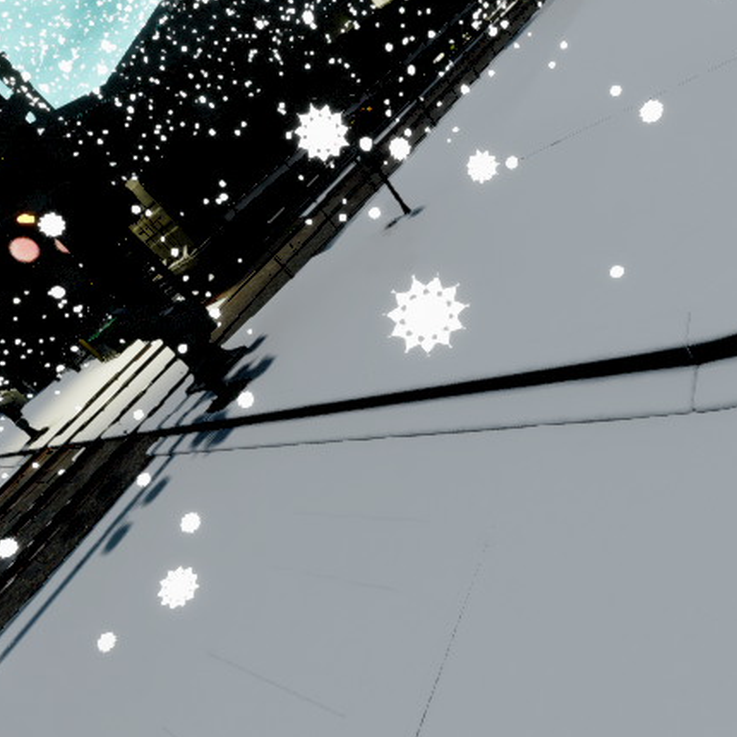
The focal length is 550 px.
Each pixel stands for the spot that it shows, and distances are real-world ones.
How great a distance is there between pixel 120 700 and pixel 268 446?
2.98 metres

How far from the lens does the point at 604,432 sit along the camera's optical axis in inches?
154

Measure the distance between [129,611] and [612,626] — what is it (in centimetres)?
547

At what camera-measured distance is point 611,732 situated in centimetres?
261

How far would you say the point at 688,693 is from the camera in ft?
8.23

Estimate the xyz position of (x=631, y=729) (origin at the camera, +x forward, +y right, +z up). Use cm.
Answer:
(256, 121, -165)

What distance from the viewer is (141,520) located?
8.28 metres

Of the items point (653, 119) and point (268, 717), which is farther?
point (268, 717)

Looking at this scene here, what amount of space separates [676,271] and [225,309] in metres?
12.2

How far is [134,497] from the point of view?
9193mm

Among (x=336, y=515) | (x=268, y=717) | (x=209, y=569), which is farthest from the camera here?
(x=209, y=569)

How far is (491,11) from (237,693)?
145 ft

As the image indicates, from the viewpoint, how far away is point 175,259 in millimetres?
18395

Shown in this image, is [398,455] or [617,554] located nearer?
[617,554]

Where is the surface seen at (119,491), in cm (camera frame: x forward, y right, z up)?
(983, -423, -205)

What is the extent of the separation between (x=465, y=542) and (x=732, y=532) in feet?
5.66

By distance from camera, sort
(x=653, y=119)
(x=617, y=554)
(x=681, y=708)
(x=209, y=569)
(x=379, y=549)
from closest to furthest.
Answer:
1. (x=653, y=119)
2. (x=681, y=708)
3. (x=617, y=554)
4. (x=379, y=549)
5. (x=209, y=569)

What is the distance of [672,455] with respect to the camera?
341cm

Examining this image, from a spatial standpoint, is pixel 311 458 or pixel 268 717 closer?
pixel 268 717

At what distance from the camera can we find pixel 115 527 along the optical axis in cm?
873

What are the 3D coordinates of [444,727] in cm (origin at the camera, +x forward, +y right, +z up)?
(316, 43, -198)

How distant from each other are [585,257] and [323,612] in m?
3.98

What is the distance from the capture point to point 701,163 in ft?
16.9
